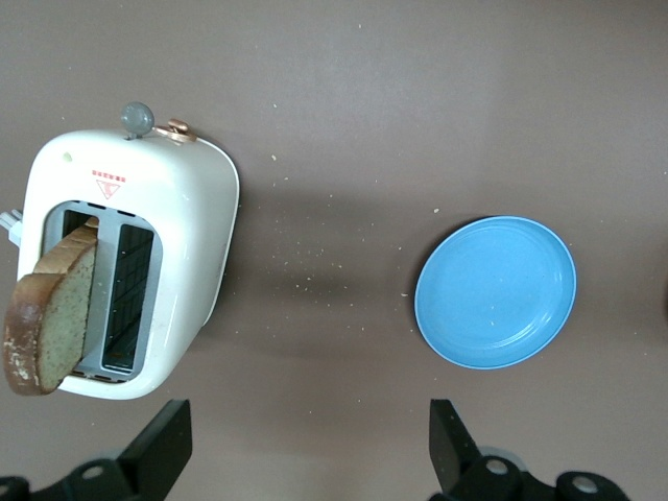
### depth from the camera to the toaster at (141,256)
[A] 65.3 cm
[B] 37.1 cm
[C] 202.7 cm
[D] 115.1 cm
[B]

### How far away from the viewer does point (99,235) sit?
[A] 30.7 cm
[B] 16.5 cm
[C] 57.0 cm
[A]

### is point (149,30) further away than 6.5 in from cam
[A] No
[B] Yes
[B]

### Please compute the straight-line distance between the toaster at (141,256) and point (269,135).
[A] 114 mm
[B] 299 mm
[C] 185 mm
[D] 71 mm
[C]

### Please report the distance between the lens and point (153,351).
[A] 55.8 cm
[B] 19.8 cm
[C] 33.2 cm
[C]

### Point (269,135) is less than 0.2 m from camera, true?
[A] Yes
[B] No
[B]

